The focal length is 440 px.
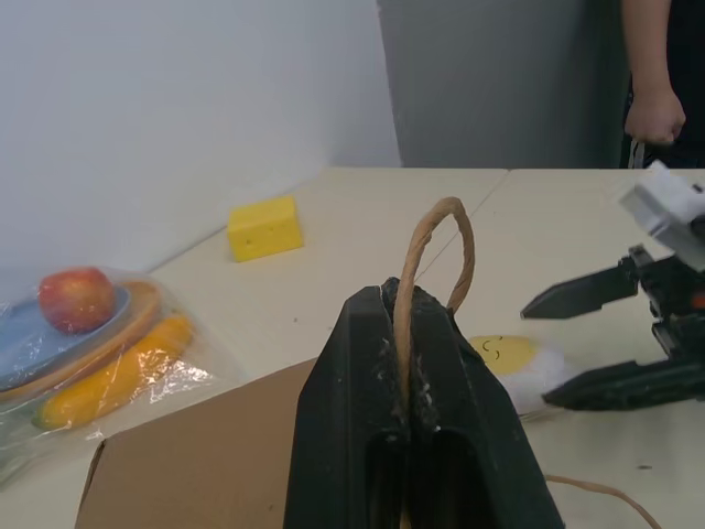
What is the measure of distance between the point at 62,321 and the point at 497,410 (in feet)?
1.62

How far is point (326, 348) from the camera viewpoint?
7.2 cm

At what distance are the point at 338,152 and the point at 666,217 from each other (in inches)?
31.74

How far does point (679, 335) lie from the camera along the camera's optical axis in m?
0.21

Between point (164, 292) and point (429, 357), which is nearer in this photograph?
point (429, 357)

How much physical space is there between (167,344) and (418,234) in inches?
15.43

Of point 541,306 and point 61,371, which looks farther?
point 61,371

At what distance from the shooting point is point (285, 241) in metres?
0.61

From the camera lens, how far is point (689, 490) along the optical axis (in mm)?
235

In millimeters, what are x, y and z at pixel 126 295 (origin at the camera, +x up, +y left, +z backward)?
(-33, 253, -486)

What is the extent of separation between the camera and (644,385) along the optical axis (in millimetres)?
196

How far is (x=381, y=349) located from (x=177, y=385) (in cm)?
37.3

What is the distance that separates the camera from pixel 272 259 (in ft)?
1.98

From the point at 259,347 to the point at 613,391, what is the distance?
0.31 meters

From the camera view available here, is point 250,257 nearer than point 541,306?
No

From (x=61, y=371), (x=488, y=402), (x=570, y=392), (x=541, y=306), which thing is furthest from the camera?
(x=61, y=371)

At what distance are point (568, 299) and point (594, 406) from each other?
8.9 cm

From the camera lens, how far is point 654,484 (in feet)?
0.79

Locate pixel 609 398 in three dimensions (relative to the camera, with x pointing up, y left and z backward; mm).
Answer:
(-62, -120, -203)

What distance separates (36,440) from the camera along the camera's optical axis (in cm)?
36.2

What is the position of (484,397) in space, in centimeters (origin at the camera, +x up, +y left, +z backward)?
(-1.9, -1.9, -6.2)

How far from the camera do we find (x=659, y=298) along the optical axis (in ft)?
0.75

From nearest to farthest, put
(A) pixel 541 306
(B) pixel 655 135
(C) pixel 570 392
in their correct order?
1. (C) pixel 570 392
2. (A) pixel 541 306
3. (B) pixel 655 135
